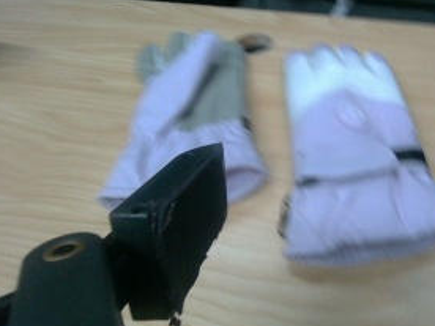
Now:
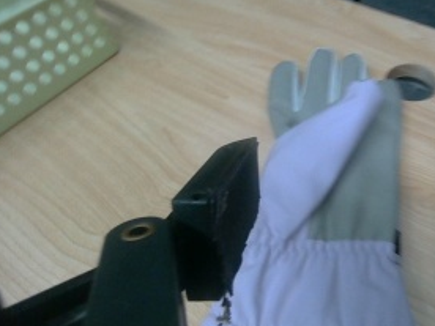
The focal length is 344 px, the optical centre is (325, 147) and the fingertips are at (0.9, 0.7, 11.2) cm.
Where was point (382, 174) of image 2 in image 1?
[228, 89]
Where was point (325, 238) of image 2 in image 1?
[189, 129]
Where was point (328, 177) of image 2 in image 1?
[186, 94]
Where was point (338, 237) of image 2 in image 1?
[197, 125]
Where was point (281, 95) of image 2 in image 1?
[145, 61]
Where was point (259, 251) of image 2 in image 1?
[136, 146]
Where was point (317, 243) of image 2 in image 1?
[183, 132]
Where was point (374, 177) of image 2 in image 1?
[224, 91]
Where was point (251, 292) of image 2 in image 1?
[134, 168]
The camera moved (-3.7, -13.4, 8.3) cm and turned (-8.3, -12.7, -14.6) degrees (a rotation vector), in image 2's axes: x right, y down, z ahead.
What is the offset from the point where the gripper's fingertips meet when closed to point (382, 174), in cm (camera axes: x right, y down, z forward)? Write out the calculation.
Match in image 1: (228, 89)
Lens distortion: small
Without the rotation = (228, 89) rotated by (8.3, 12.7, 14.6) degrees = (328, 26)
Parallax in y = 26 - 174 = -148 px
Pixels from centre = 26 - 147 = -121 px
Depth = (focal length * move down - pixels from centre * move ahead) / parallax = (344 * (-13.4) - (-121) * 8.3) / (-148) = (-4609.6 - (-1004.3)) / (-148) = -3605.3 / (-148) = 24.4 cm
Right of the camera = (x - centre x) * depth / focal length = (382 - 325) * 24.4 / 344 = 4.0 cm
Down from the camera = (y - centre y) * depth / focal length = (174 - 147) * 24.4 / 344 = 1.9 cm
From the fingertips = (right, down, depth) - fingertips = (4.0, 1.9, 24.4) - (0.9, 0.7, 11.2) = (3.1, 1.2, 13.2) cm
Between the fingers? no
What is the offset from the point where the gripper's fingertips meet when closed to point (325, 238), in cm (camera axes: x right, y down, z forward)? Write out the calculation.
Match in image 1: (189, 129)
Lens distortion: small
Without the rotation = (189, 129) rotated by (8.3, 12.7, 14.6) degrees = (283, 58)
Parallax in y = 58 - 238 = -180 px
Pixels from centre = 58 - 147 = -89 px
Depth = (focal length * move down - pixels from centre * move ahead) / parallax = (344 * (-13.4) - (-89) * 8.3) / (-180) = (-4609.6 - (-738.7)) / (-180) = -3870.9 / (-180) = 21.5 cm
Right of the camera = (x - centre x) * depth / focal length = (325 - 325) * 21.5 / 344 = 0.0 cm
Down from the camera = (y - centre y) * depth / focal length = (238 - 147) * 21.5 / 344 = 5.7 cm
From the fingertips = (right, down, depth) - fingertips = (0.0, 5.7, 21.5) - (0.9, 0.7, 11.2) = (-0.9, 5.0, 10.3) cm
Between the fingers? no
